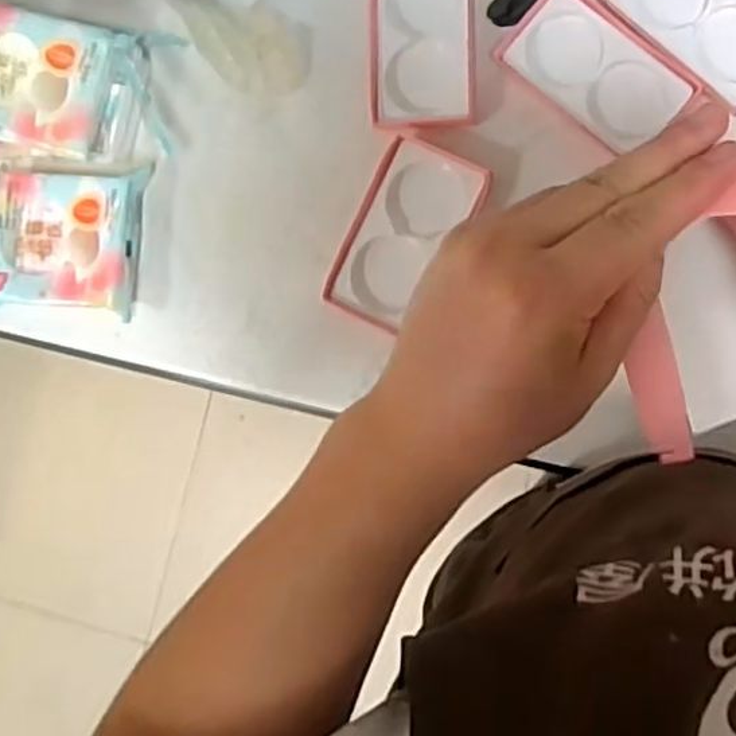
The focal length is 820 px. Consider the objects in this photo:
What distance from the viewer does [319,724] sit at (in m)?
0.369

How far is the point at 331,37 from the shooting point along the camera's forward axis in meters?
0.657

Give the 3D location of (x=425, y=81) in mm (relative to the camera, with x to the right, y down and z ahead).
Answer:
(43, -227, 630)

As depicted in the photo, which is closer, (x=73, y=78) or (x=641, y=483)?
(x=641, y=483)

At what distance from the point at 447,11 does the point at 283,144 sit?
0.171 meters

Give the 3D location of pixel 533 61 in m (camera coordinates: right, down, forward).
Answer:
(0.126, -0.237, 0.600)

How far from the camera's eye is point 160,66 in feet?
2.347

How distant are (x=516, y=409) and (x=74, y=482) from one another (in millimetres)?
1655

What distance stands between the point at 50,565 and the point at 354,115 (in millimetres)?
1466

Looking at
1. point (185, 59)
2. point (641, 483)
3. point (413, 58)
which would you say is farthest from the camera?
point (185, 59)

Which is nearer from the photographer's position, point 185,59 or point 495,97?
point 495,97

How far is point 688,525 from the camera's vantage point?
406mm

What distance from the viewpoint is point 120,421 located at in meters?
1.741

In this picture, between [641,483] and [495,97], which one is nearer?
[641,483]

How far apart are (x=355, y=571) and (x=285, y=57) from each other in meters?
0.474

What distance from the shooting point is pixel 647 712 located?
286mm

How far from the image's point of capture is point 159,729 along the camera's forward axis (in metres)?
0.364

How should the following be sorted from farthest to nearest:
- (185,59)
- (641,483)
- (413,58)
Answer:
(185,59), (413,58), (641,483)

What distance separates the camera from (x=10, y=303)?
732 mm

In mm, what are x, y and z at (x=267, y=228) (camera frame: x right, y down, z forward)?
(-78, -115, 680)

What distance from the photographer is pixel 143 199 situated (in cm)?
72.2

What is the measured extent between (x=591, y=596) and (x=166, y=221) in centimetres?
49.7

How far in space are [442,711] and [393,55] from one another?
19.24 inches
